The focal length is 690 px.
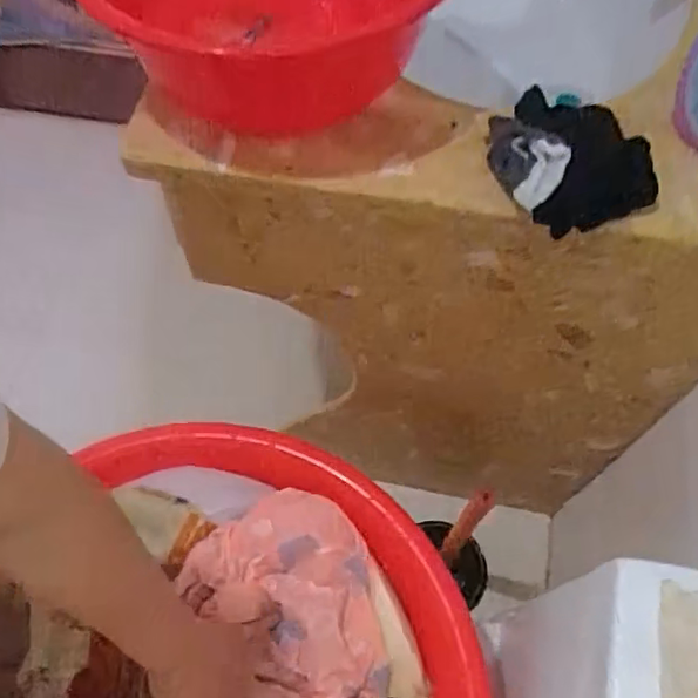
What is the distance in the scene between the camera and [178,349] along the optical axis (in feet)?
2.81

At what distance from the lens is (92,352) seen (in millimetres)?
861

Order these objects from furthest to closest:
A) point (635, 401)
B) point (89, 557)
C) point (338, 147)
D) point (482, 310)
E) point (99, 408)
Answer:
point (99, 408)
point (635, 401)
point (482, 310)
point (338, 147)
point (89, 557)

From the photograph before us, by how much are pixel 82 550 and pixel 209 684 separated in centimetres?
21.6

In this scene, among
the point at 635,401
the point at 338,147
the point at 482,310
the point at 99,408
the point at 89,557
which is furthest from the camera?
the point at 99,408

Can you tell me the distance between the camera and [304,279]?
73.3cm

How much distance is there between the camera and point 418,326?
77.6cm

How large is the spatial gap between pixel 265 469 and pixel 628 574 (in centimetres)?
34.3

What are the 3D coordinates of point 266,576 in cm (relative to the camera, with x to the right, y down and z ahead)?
(-7.8, 21.1, 62.5)

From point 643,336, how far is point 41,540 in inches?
22.89

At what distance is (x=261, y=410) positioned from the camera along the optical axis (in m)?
0.92

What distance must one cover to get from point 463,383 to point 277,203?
37.3 centimetres

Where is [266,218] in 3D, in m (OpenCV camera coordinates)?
(-0.079, -0.120, 0.641)

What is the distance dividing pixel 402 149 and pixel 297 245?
0.465ft

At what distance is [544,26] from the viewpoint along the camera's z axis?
89.4 centimetres

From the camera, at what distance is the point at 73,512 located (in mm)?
408

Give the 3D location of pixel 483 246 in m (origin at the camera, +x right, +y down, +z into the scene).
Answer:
(0.118, -0.090, 0.630)

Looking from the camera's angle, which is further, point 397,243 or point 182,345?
point 182,345

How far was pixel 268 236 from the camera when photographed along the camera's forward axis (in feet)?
2.20

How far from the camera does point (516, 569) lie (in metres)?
1.30

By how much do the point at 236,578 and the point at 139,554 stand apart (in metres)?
0.17

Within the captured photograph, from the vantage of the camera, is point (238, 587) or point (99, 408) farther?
point (99, 408)

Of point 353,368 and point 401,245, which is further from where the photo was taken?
point 353,368
